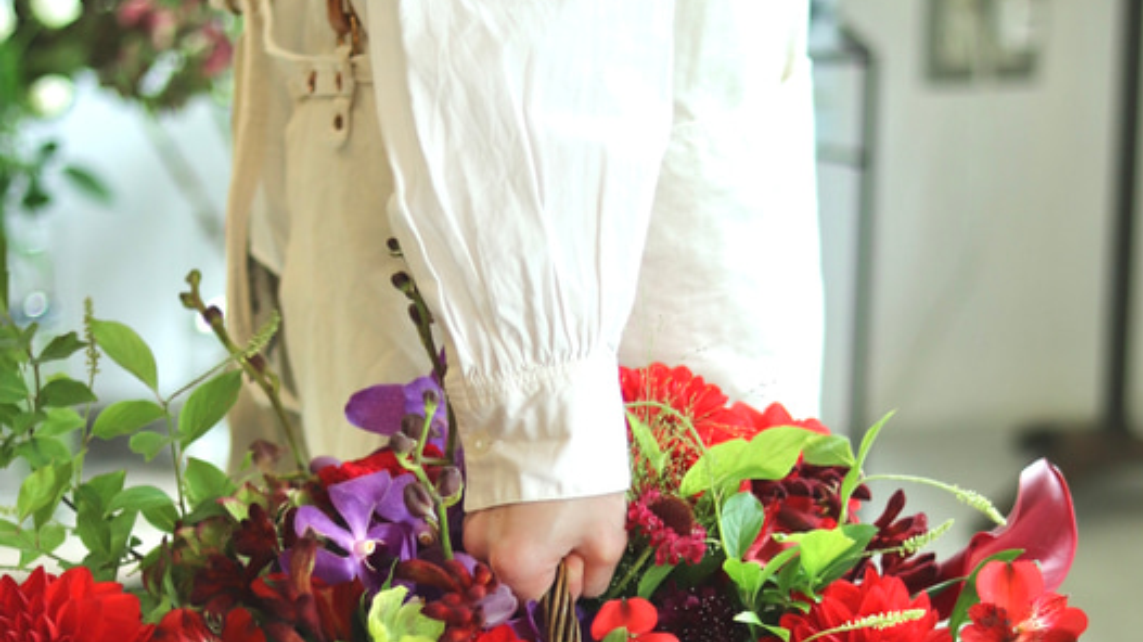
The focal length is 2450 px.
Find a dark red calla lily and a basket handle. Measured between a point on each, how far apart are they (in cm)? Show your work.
Dark red calla lily: pixel (1026, 530), depth ≈ 135.2 cm
Basket handle: pixel (554, 638), depth ≈ 124.6 cm
Difference across the image ≈ 26.5 cm
Depth difference = 135.2 − 124.6 = 10.6 cm
Straight-line distance = √(difference across the image² + depth difference²) = √(26.5² + 10.6²) = 28.5 cm
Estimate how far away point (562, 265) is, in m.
1.287
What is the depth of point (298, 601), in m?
1.218
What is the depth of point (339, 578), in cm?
126.0
